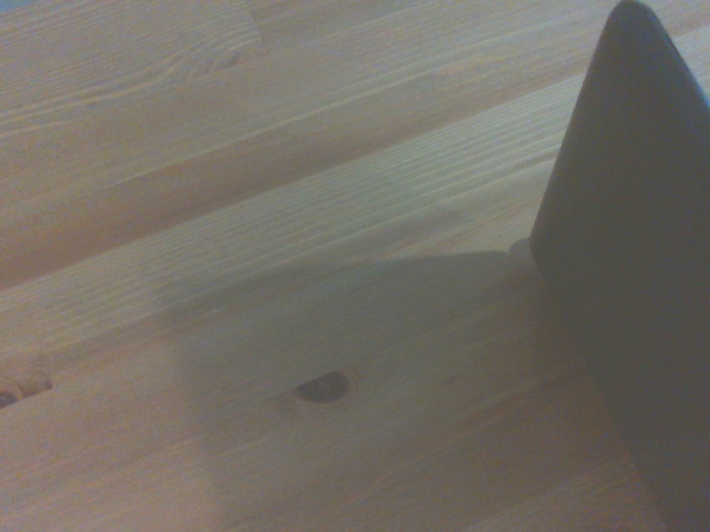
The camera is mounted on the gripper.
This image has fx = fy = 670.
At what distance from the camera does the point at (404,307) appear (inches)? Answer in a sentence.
The range from the camera to the point at (404,307) is 13.9 inches.
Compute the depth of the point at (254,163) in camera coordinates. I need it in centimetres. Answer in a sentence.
The point at (254,163) lies at roughly 37.7 centimetres from the camera.
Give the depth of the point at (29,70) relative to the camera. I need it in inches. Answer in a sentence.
Relative to the camera, the point at (29,70) sits at a depth of 15.4 inches.
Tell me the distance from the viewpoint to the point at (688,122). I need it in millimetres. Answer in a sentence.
Measured from the camera, the point at (688,122) is 196 millimetres away.
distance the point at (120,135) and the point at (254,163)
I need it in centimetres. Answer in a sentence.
Measured point to point, the point at (120,135) and the point at (254,163) are 7.7 centimetres apart.
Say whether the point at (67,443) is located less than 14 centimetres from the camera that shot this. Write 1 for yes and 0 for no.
0
